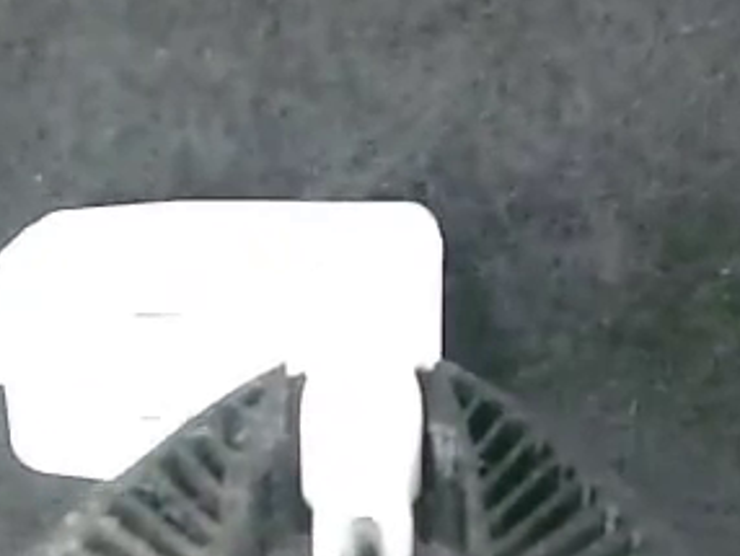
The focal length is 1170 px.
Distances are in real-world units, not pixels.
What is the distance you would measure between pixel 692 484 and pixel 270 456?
6.1 centimetres

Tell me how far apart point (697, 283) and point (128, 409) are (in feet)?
0.23

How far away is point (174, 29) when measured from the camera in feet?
0.47

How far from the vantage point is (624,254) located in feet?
0.46

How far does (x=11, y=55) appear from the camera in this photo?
0.15 metres

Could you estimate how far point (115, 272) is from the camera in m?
0.14

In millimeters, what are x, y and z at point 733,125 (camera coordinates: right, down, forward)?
(42, -18, 135)

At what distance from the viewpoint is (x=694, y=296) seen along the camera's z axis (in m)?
0.14

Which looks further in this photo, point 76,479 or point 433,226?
point 76,479

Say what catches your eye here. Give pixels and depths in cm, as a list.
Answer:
- white socket (210, 327): 13.4 cm
- held plug (358, 477): 11.6 cm

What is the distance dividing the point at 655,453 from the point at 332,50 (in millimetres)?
64

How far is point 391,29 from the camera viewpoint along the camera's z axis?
0.14m

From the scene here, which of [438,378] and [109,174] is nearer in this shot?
[438,378]

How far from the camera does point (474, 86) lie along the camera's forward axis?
0.14 meters

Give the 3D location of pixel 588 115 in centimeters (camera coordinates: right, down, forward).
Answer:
(2.6, -1.9, 13.7)

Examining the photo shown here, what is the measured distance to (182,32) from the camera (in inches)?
5.61

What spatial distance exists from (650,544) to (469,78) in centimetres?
6.3

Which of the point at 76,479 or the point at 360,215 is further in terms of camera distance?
the point at 76,479
